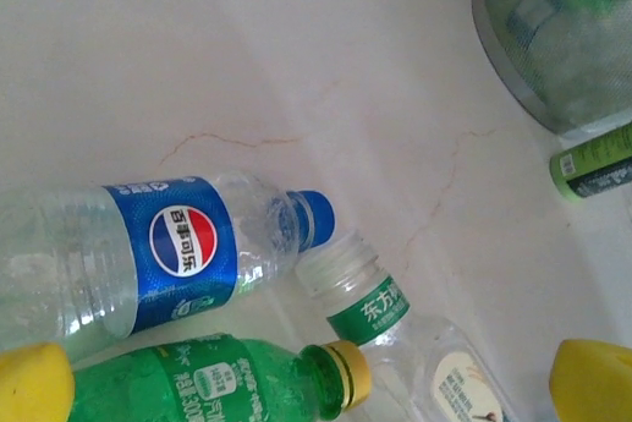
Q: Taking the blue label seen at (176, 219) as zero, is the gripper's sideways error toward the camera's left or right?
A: Right
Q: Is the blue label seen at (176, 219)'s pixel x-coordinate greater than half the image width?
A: No
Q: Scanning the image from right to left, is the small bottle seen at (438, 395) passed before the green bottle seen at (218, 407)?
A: Yes
